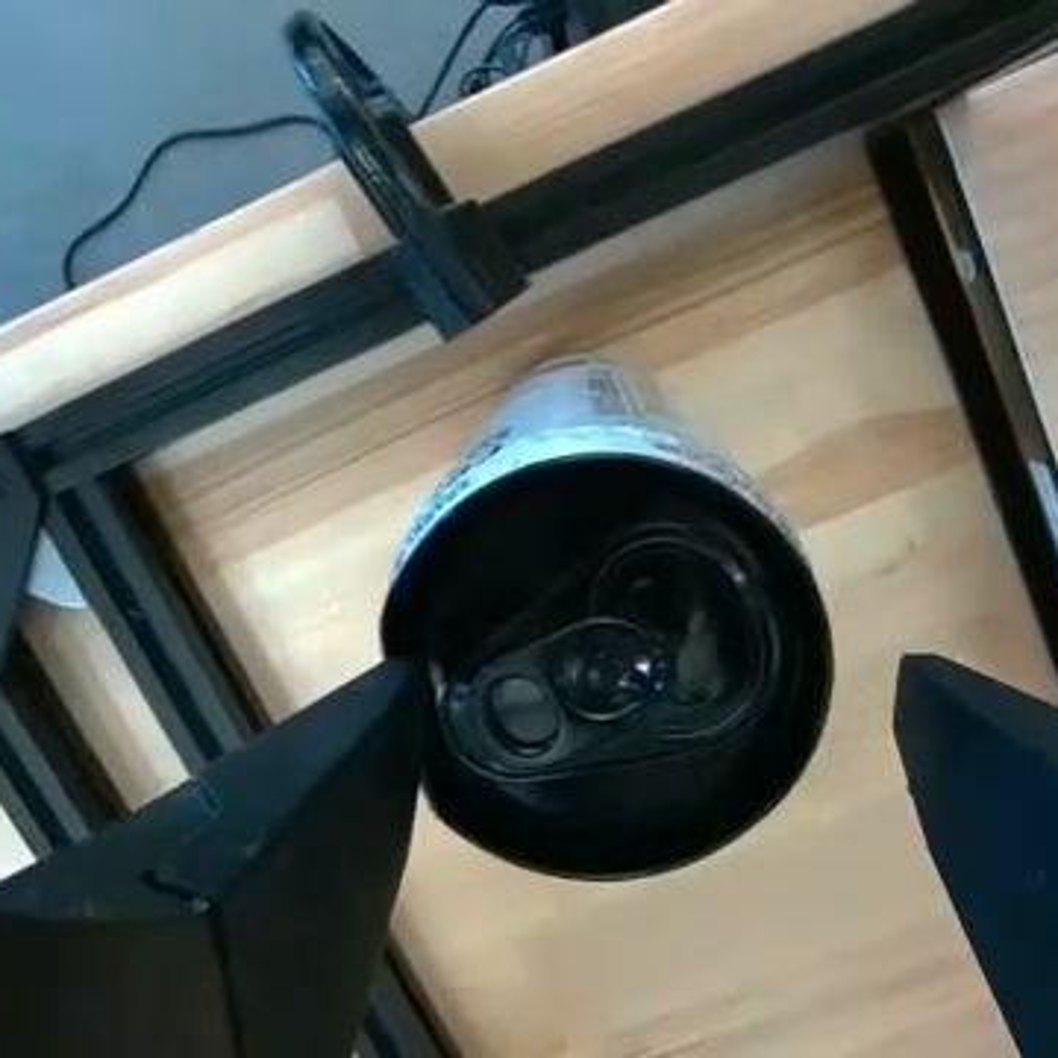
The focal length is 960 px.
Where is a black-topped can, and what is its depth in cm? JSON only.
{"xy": [606, 603], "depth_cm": 10.9}
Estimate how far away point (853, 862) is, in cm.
29.0
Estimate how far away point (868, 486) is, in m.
0.262
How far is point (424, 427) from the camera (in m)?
0.256
